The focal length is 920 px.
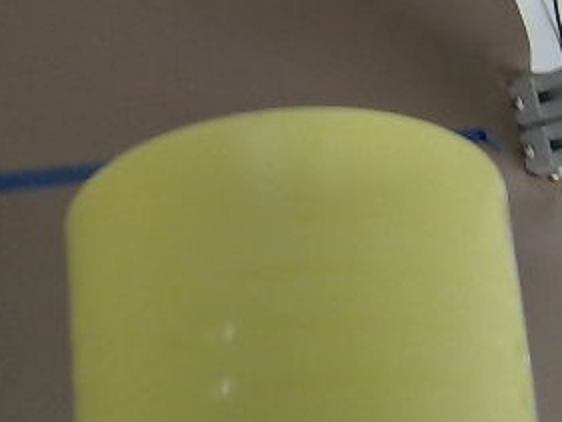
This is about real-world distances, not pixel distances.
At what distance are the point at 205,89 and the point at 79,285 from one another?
37.1 cm

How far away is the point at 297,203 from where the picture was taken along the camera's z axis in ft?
0.396

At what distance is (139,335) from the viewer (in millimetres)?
124

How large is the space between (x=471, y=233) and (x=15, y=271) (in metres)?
0.337

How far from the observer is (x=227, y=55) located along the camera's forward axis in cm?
51.2

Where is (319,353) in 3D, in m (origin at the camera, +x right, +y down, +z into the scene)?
(0.005, 0.017, 0.116)

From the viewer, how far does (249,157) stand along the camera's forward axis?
0.399 ft

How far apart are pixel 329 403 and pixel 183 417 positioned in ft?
0.060

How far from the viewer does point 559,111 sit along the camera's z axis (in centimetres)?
58.1

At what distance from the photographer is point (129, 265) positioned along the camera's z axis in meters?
0.127

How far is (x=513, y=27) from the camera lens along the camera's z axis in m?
0.634

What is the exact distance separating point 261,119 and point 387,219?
0.85 inches

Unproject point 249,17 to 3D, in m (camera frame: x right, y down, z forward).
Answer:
(-0.018, -0.112, 0.524)

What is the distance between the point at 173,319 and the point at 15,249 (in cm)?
33.3

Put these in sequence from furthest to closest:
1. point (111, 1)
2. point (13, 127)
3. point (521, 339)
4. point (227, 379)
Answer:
1. point (111, 1)
2. point (13, 127)
3. point (521, 339)
4. point (227, 379)

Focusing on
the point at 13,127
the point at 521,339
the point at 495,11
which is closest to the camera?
the point at 521,339

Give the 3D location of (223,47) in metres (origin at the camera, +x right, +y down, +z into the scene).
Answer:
(-0.032, -0.092, 0.511)

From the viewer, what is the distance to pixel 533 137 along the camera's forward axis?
0.602m

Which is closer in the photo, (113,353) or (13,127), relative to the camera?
(113,353)

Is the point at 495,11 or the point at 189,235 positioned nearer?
the point at 189,235

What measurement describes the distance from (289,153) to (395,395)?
0.033m

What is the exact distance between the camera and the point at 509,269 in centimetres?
14.1

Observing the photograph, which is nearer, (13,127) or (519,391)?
(519,391)
